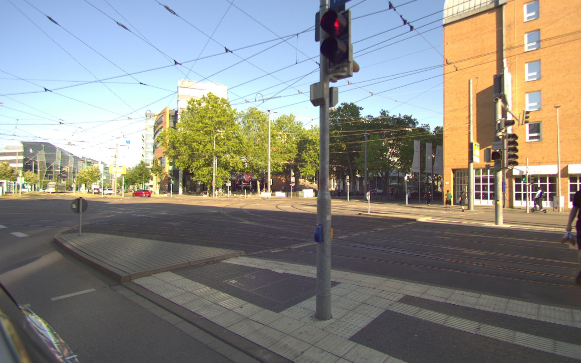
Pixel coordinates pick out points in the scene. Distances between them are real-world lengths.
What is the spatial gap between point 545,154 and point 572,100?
4.74 metres

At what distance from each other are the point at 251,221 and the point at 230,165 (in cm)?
4980

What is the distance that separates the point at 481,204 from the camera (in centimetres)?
3030

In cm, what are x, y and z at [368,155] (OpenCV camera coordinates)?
(1321, -388, 4813)

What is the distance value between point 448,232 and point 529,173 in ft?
77.7

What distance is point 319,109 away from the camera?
10.9 feet

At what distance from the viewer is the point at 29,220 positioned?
13587 millimetres

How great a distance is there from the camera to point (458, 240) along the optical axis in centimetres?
867

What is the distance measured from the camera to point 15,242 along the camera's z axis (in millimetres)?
7865

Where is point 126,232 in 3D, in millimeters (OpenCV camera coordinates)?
(-5242, 1663, 9952)

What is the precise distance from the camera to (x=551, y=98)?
87.6 ft

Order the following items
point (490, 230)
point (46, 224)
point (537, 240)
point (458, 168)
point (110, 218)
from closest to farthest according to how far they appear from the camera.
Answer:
1. point (537, 240)
2. point (490, 230)
3. point (46, 224)
4. point (110, 218)
5. point (458, 168)

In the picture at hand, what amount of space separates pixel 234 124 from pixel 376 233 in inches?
2059

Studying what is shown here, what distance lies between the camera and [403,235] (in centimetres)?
970

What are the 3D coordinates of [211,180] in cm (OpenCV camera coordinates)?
(-1470, -6, 5939)

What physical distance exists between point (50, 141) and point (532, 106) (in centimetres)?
4316

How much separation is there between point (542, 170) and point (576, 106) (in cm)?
573

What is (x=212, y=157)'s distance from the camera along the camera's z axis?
58.1 metres

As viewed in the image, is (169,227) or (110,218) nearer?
(169,227)

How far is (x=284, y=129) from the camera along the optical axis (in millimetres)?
75159

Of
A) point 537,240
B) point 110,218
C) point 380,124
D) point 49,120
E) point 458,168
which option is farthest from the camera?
point 380,124

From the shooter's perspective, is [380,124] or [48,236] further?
[380,124]

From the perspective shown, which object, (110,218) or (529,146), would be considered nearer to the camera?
(110,218)
